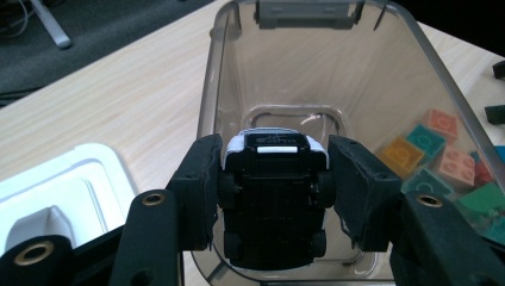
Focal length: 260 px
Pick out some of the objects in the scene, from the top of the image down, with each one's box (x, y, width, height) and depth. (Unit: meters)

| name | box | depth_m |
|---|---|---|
| clear plastic container | [193, 0, 312, 285] | 0.262 |
| red toy block | [423, 110, 36, 34] | 0.169 |
| white plastic lid | [0, 143, 136, 111] | 0.256 |
| red toy block | [474, 161, 19, 26] | 0.141 |

